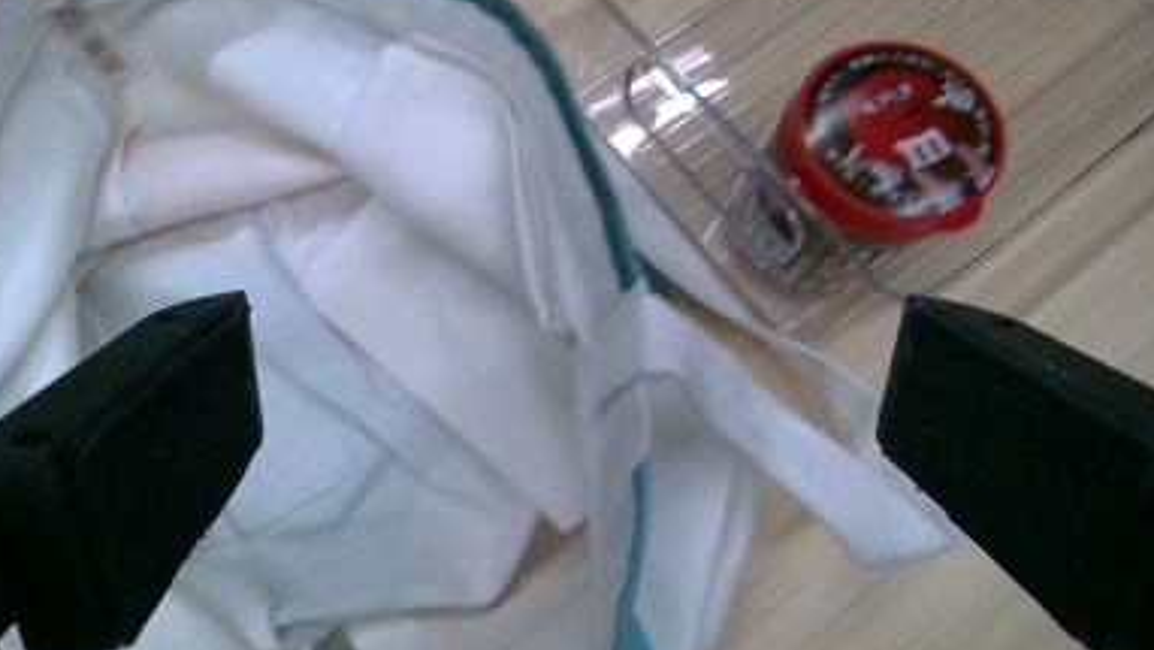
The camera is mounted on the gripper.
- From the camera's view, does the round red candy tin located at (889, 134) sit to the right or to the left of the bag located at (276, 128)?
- Right
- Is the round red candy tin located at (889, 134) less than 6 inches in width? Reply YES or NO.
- YES
